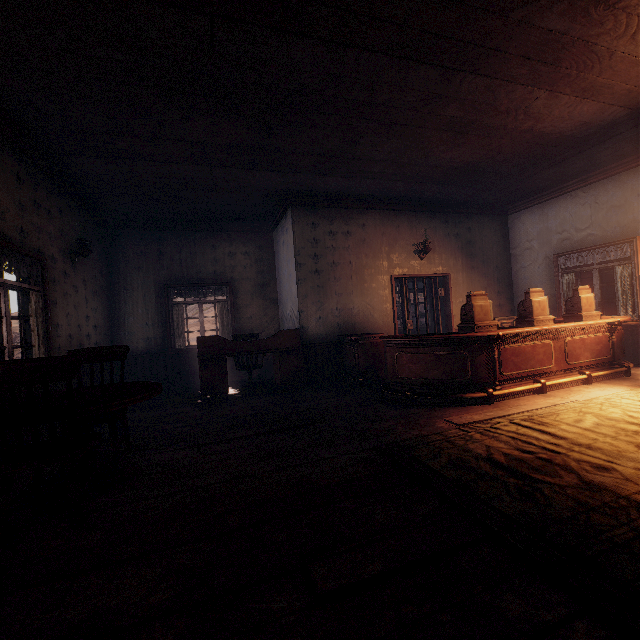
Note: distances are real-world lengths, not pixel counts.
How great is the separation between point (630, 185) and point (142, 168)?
878 cm

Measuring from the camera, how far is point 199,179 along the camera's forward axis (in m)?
5.60

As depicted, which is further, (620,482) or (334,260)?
(334,260)

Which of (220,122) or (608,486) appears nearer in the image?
(608,486)

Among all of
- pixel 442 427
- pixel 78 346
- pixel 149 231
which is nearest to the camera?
pixel 442 427

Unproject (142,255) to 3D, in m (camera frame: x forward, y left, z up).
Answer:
(7.50, 4.16, 1.51)

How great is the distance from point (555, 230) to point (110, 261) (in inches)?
405

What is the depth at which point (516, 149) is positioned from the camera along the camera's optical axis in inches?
212

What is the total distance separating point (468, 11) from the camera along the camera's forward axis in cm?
282

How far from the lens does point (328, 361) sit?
22.3 ft

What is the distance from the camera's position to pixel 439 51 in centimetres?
323

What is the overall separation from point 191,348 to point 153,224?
3056mm

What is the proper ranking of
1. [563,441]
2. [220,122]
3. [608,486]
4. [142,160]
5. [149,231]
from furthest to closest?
[149,231], [142,160], [220,122], [563,441], [608,486]

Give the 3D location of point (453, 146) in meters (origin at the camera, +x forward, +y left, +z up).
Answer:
(5.12, -2.14, 2.78)

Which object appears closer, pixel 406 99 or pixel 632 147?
pixel 406 99

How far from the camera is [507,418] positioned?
3.75 metres

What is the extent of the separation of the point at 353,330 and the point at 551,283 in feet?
16.2

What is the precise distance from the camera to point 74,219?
5.59 meters

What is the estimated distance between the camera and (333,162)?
5.35 metres

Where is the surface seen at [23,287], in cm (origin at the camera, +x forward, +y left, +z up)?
(384, 356, 39)

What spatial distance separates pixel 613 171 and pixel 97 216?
1030 centimetres

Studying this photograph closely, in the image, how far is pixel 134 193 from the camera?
5961mm

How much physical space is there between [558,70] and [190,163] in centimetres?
496
